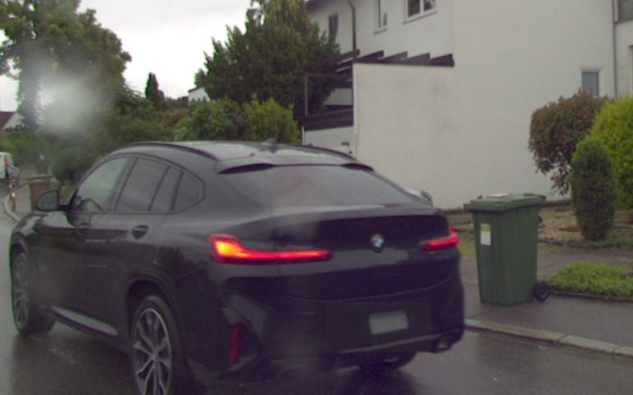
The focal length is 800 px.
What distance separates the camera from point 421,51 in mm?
23409

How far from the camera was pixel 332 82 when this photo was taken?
25.7 meters

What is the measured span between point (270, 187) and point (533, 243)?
1415mm

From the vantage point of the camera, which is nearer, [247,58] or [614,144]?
[614,144]

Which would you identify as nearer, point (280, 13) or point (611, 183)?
point (611, 183)

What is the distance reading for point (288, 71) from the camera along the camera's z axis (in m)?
25.1

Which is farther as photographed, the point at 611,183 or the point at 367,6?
the point at 367,6

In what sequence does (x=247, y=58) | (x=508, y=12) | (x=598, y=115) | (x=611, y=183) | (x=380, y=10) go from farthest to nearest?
1. (x=380, y=10)
2. (x=247, y=58)
3. (x=508, y=12)
4. (x=598, y=115)
5. (x=611, y=183)

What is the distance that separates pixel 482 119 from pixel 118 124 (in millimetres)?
15069

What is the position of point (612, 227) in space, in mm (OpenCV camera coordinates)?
(4877, 486, 12856)

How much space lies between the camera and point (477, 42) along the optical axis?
2204cm

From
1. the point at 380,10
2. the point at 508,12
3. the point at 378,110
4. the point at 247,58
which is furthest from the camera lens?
the point at 380,10

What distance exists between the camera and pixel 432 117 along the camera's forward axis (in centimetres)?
2152

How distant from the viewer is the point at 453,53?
71.4ft

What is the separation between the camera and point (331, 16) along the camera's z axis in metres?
29.6

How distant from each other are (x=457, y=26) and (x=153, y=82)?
41437 millimetres

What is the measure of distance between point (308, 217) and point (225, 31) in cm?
2288

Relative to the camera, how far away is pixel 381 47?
2587 centimetres

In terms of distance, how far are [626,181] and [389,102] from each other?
25.4 feet

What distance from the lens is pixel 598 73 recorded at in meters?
23.7

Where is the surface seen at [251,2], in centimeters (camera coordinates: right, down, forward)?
(-219, -654, 2752)

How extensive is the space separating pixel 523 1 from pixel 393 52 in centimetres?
446

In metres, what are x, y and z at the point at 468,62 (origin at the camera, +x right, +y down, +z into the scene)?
(4.26, -3.66, 21.90)
